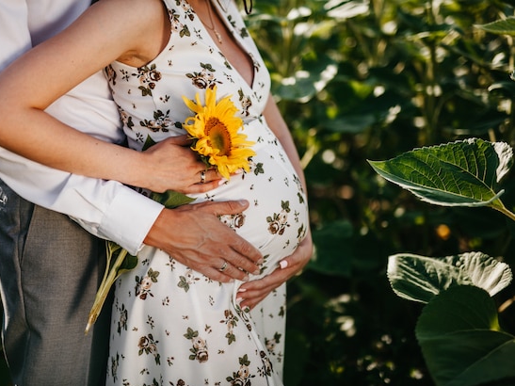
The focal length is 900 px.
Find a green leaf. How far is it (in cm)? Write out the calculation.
Pixel: (451, 172)
Endpoints: (378, 172), (507, 170)
Size in the image = √((507 − 378)² + (172 − 170)²) = 129 px
True size ≈ 19.2 cm
Distance from the camera = focal length × true size / size in the image = 900 × 19.2 / 129 = 134.0 cm
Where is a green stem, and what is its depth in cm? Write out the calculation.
Pixel: (104, 289)
Endpoints: (86, 334), (123, 249)
Size in the image = √((123 − 86)² + (334 − 249)²) = 93 px
True size ≈ 14.7 cm
Distance from the camera = focal length × true size / size in the image = 900 × 14.7 / 93 = 142.3 cm
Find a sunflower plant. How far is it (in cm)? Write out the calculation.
Pixel: (211, 150)
Endpoints: (85, 330), (235, 106)
Size in the image = √((235 − 85)² + (330 − 106)²) = 270 px
True size ≈ 42.3 cm
Distance from the camera = focal length × true size / size in the image = 900 × 42.3 / 270 = 141.0 cm
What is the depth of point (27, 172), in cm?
136.7
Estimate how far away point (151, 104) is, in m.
1.424
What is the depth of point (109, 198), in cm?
136.4
